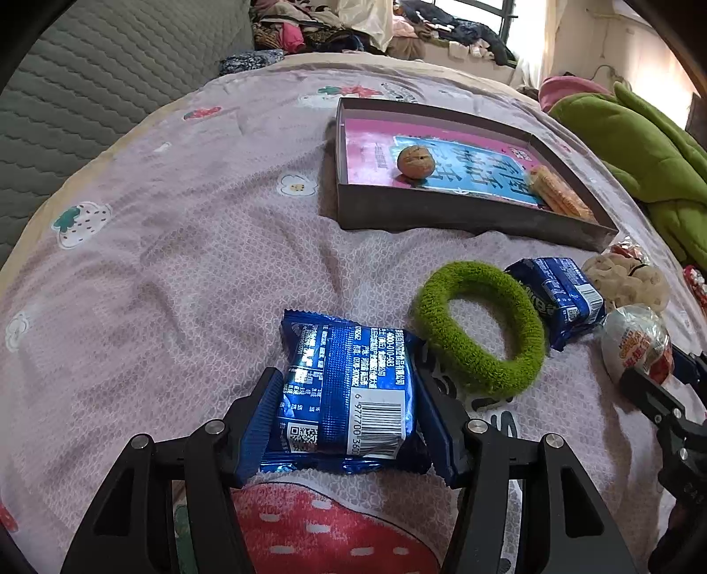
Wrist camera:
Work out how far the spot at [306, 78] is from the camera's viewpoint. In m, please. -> The depth is 0.441 m.
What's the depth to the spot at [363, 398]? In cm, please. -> Estimated at 9.8 cm.
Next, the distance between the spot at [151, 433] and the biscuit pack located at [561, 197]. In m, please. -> About 0.373 m apart.
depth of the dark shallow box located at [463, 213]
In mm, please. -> About 178 mm from the camera.
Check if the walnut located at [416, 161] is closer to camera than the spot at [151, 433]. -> Nope.
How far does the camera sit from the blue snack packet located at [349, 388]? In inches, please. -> Looks like 3.9 in.
